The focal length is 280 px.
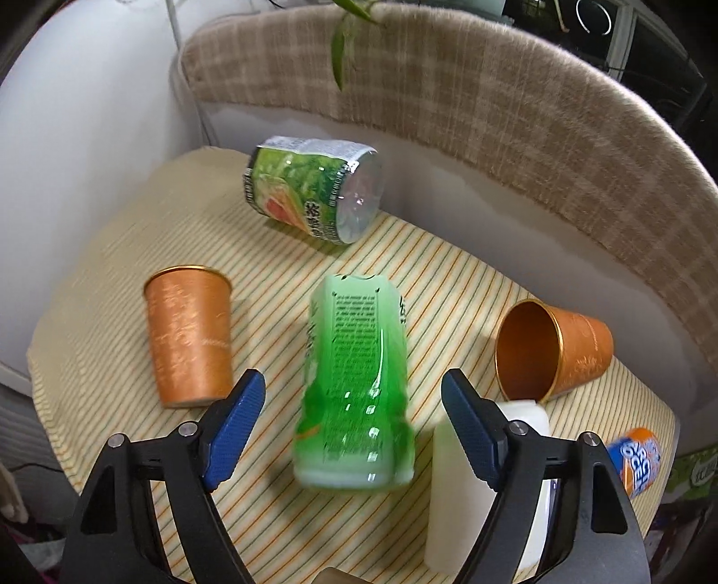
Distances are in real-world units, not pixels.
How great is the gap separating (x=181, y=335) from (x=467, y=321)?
201 millimetres

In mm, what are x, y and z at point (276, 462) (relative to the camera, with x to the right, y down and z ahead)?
(-52, 110, 156)

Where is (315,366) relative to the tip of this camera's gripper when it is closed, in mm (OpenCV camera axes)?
(-21, -1, 9)

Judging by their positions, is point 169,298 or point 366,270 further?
point 366,270

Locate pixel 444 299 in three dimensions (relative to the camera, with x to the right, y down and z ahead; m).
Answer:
(0.072, 0.001, 0.212)

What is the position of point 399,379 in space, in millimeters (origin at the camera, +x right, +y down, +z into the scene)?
(23, 41, 135)

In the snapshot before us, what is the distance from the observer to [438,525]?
0.10 meters

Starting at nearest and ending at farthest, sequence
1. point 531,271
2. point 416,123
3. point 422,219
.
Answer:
1. point 416,123
2. point 531,271
3. point 422,219

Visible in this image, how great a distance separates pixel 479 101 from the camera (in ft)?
0.50

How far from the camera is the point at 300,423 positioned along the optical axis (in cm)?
12.8

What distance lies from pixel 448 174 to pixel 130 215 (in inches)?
15.70

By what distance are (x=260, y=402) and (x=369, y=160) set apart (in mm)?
173

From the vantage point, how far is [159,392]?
131 millimetres

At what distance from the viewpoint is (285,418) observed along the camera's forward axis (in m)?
0.17

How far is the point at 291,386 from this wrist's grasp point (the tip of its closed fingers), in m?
0.07

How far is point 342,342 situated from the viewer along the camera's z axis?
0.14 meters

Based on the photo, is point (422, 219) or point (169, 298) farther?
point (422, 219)

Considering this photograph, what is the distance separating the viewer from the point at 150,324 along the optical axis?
0.14m

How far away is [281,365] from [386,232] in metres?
0.14

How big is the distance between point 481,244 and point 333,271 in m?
0.16

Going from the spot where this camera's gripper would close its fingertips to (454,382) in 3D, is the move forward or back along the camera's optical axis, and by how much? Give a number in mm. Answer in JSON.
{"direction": "back", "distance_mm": 30}

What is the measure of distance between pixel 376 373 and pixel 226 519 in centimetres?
15.6

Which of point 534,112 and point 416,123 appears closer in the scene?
point 534,112

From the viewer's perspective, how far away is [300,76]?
21.6 centimetres

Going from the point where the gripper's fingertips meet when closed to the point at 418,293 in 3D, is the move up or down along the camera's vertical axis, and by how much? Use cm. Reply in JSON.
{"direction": "up", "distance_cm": 4.0}

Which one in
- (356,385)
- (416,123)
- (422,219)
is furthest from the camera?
(422,219)

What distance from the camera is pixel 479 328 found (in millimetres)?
200
